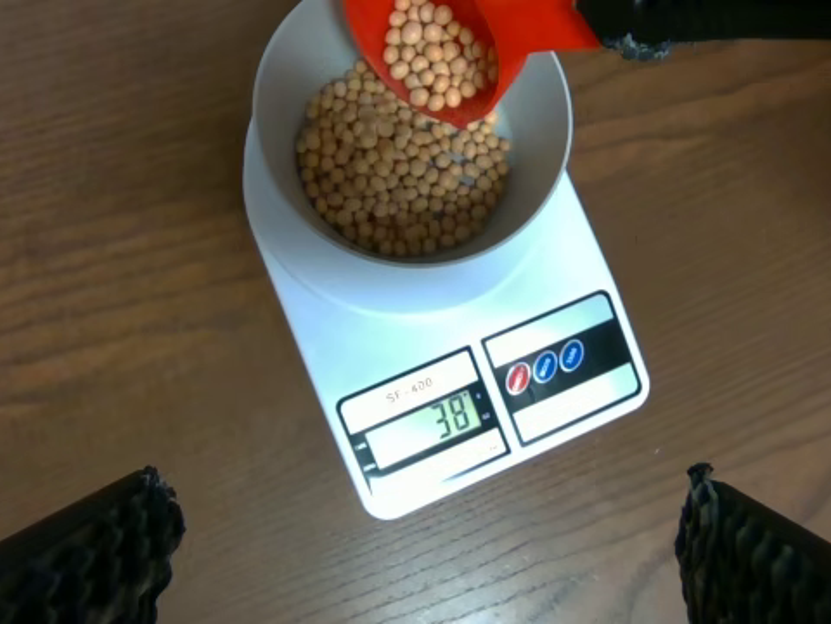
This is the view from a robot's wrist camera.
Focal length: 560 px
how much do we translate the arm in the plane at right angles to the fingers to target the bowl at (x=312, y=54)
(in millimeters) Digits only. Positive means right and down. [-49, -66]
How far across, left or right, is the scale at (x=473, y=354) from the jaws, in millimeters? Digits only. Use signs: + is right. 19
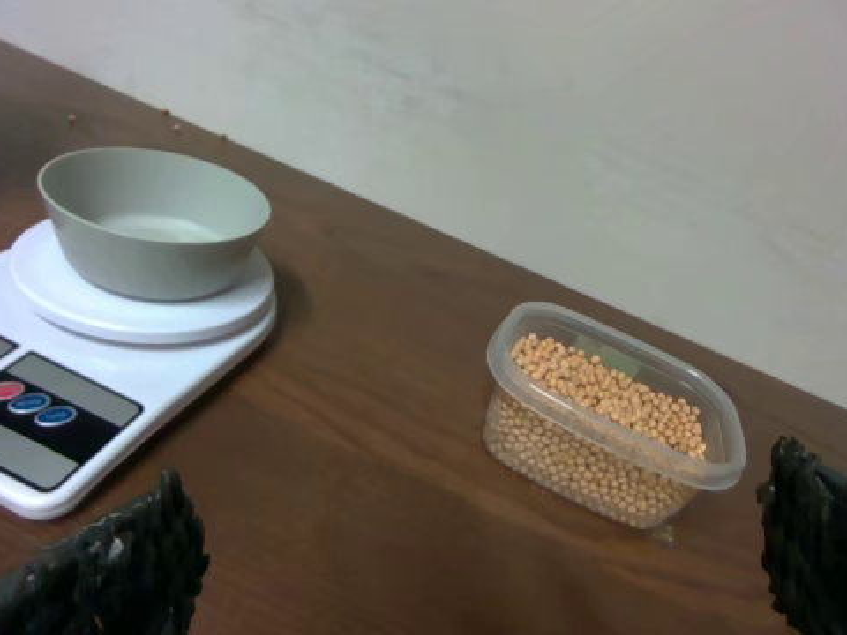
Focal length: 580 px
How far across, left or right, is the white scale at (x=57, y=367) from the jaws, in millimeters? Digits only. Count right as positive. -201
